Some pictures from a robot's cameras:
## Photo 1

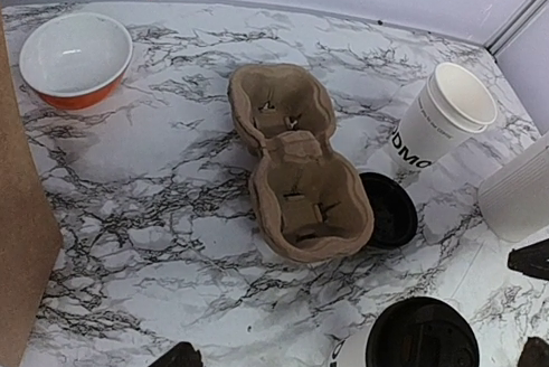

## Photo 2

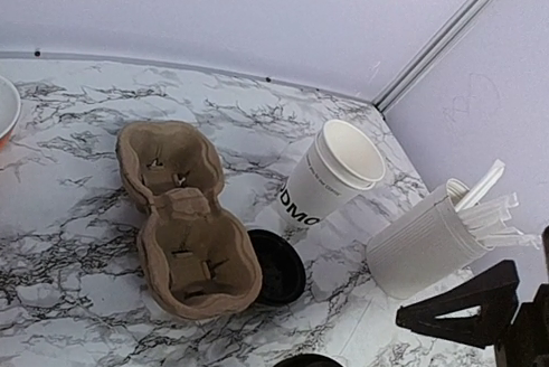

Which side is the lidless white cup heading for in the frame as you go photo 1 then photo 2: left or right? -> left
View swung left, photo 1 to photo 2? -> no
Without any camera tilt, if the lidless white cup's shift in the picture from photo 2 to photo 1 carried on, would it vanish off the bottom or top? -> top
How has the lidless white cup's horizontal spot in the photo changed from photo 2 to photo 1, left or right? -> right
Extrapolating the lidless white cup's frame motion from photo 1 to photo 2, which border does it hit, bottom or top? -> bottom
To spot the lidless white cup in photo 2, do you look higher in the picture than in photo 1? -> no
